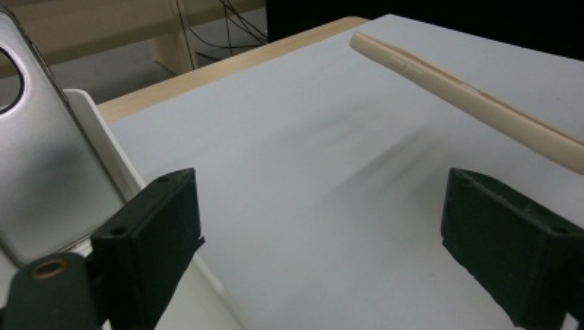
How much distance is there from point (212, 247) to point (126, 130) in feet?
0.66

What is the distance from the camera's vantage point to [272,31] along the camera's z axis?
5.106ft

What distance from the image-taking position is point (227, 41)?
217.6 centimetres

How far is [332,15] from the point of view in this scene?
4.667 ft

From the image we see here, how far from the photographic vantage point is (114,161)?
22.8cm

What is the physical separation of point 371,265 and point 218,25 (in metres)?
2.31

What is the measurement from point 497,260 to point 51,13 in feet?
5.51

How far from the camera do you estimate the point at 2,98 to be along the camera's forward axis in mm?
1888

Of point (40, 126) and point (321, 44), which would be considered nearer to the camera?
point (40, 126)

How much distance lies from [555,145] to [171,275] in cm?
16.8

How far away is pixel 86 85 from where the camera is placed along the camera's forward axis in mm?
1894

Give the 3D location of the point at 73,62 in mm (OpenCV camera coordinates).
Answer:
(-1479, -698, 2147)

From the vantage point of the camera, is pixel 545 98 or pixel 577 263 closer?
pixel 577 263

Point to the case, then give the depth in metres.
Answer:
[469,98], 0.170 metres

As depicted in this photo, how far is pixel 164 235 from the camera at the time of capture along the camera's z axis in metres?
0.08

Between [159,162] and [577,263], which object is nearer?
[577,263]

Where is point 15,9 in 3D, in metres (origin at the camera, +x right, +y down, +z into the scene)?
(-1.039, -0.584, 1.197)

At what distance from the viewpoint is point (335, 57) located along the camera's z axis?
487 millimetres
